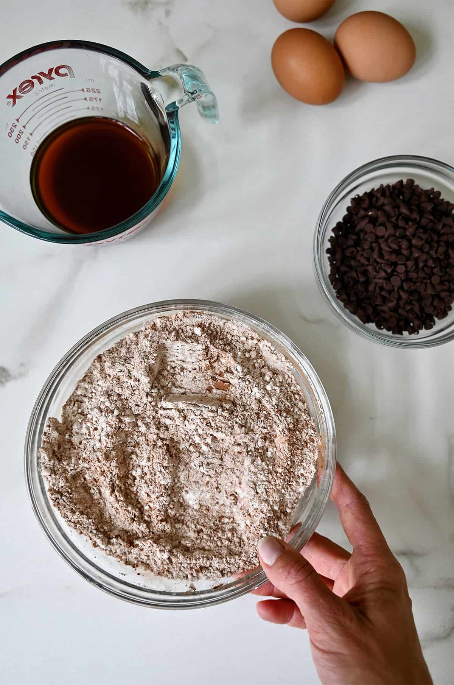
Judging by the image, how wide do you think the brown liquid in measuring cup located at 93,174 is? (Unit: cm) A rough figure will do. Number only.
8
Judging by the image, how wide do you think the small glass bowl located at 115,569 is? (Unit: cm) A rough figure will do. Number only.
19
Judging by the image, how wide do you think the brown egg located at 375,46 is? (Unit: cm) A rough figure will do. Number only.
4
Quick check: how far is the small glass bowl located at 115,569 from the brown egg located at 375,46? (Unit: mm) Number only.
361
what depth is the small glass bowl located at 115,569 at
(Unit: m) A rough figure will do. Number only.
0.35
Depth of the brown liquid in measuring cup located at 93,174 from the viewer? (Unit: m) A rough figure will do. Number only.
0.37
